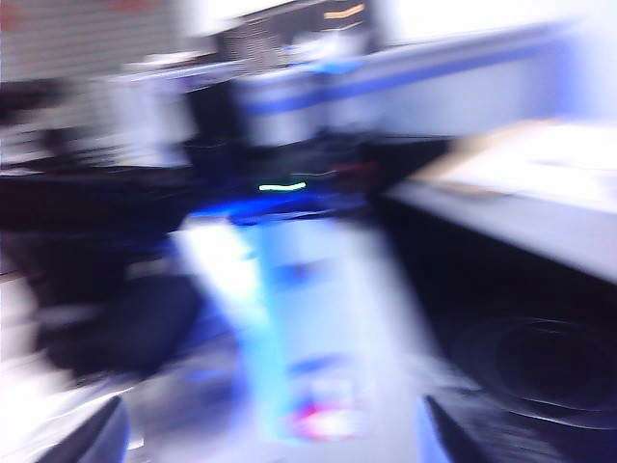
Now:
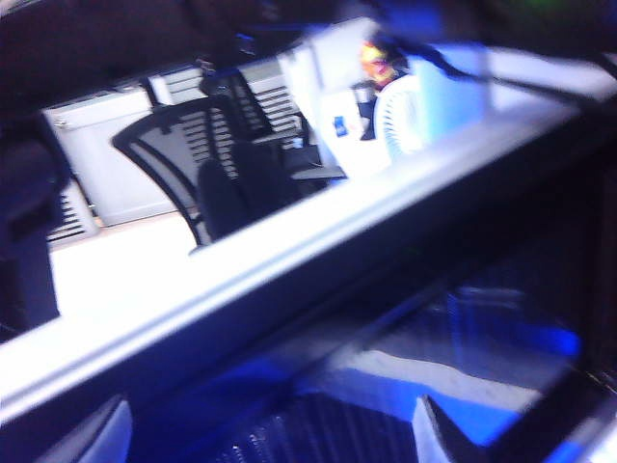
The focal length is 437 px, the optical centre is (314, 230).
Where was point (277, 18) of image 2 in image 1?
moved
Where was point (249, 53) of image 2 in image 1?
moved
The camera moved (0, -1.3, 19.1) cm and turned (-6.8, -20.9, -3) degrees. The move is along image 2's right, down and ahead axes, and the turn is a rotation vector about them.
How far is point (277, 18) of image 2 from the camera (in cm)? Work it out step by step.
Match in image 1: it moved, so can't triangulate
Estimated depth ≈ 16.7 cm
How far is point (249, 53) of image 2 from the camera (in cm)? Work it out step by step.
Match in image 1: it moved, so can't triangulate
Estimated depth ≈ 18.3 cm
